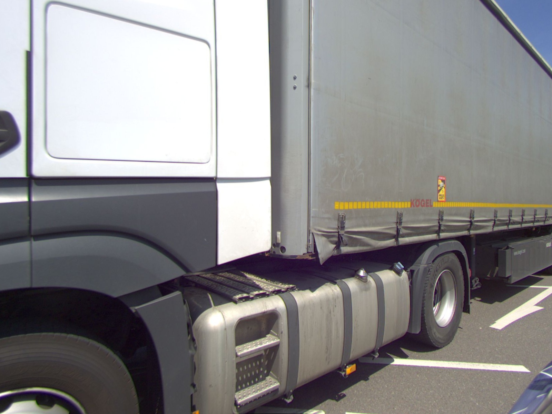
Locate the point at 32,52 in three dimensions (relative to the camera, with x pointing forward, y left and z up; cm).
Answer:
(125, 89, 54)

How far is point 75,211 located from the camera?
1.34 metres

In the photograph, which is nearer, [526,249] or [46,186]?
[46,186]

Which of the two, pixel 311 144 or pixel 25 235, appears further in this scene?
pixel 311 144

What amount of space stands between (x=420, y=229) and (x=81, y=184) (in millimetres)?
2782

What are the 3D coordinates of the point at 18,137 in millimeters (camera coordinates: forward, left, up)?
(1237, 932, 243)

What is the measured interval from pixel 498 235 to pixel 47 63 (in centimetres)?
738

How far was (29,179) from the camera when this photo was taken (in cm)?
128

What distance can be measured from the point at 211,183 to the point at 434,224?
7.90ft

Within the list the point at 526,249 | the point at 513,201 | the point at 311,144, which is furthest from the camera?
the point at 526,249

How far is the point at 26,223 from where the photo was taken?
124 centimetres

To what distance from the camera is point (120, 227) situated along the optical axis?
1.47 m

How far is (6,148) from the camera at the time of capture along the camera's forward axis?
1236mm

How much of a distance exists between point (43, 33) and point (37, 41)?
0.14 feet

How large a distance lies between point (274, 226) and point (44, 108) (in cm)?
173

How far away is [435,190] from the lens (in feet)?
10.9

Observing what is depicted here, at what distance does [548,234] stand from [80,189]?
8.43 meters

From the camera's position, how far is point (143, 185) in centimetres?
154

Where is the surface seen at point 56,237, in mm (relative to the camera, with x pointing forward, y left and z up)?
(1305, 835, -110)

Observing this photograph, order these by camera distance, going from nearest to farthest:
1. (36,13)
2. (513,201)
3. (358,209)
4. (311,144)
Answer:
(36,13) < (311,144) < (358,209) < (513,201)

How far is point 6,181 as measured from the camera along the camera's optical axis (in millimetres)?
1239

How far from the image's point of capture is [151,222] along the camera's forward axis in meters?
1.52
